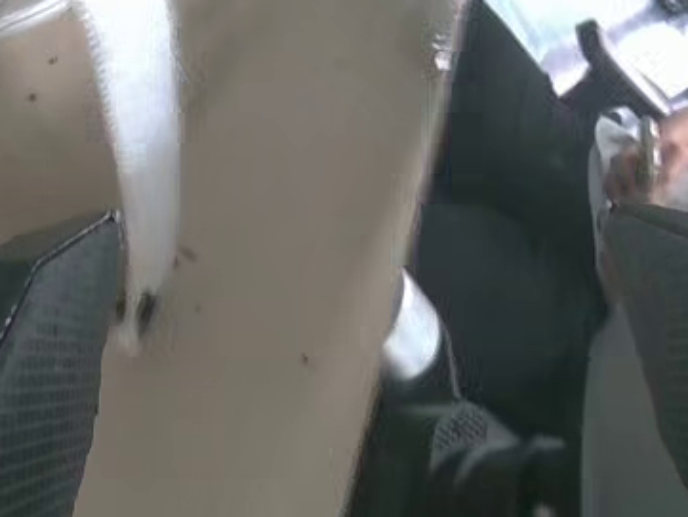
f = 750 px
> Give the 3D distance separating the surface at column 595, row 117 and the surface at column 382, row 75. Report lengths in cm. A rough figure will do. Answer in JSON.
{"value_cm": 87}
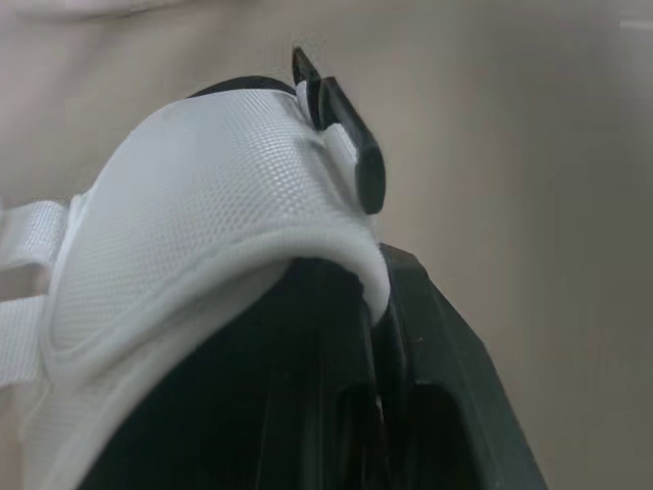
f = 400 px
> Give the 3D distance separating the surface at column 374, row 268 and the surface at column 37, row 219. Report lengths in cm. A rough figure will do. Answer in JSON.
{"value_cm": 10}
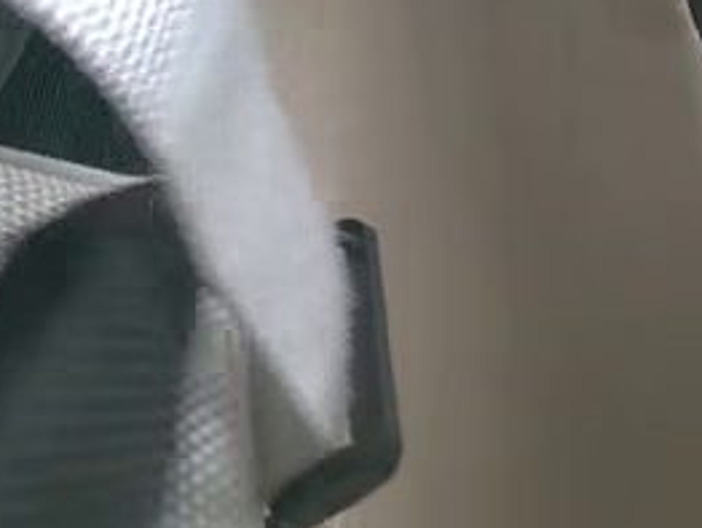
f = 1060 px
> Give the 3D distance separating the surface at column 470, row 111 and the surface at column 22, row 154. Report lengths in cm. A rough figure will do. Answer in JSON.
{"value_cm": 11}
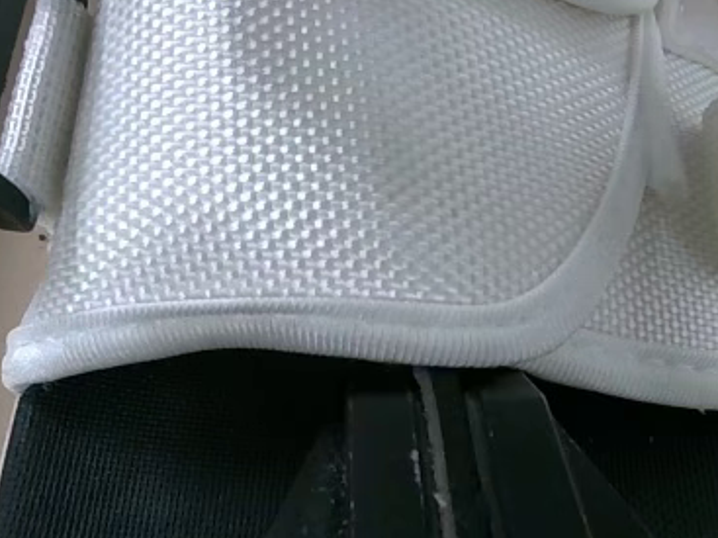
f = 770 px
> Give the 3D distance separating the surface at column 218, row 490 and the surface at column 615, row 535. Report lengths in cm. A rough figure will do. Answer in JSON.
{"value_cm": 5}
